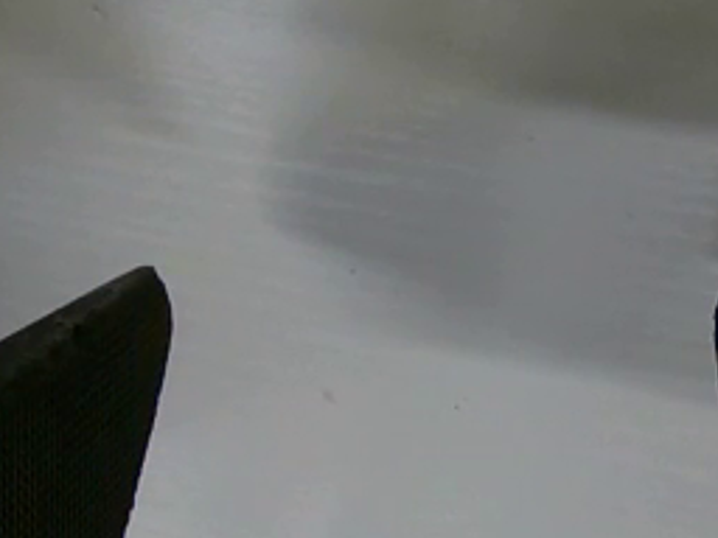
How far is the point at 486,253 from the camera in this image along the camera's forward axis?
0.165m

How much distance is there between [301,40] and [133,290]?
0.129 ft

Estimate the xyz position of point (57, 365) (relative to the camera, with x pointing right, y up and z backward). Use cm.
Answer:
(-3.0, -0.9, -11.6)

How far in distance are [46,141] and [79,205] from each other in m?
0.013

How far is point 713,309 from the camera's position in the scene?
0.524 ft

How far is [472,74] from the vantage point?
14.4cm

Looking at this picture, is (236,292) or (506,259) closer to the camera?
(506,259)

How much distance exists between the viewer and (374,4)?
0.463 feet

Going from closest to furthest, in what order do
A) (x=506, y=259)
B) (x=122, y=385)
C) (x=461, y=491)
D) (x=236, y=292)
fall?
1. (x=122, y=385)
2. (x=506, y=259)
3. (x=236, y=292)
4. (x=461, y=491)

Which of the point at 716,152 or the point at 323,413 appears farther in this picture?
the point at 323,413

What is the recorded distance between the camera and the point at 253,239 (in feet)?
0.583

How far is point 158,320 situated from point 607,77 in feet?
0.220

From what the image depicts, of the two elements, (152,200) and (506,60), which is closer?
(506,60)

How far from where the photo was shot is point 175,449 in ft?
0.733

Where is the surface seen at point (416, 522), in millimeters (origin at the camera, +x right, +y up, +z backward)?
(11, -48, -218)

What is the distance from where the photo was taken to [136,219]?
182 millimetres

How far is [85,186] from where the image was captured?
0.180 metres

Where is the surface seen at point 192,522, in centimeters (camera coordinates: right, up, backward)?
(-3.4, -5.2, -24.1)

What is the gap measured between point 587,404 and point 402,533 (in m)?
0.058

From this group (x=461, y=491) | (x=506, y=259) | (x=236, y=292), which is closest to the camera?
(x=506, y=259)

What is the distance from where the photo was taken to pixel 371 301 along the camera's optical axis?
180 millimetres

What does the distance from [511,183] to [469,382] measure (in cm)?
4.4
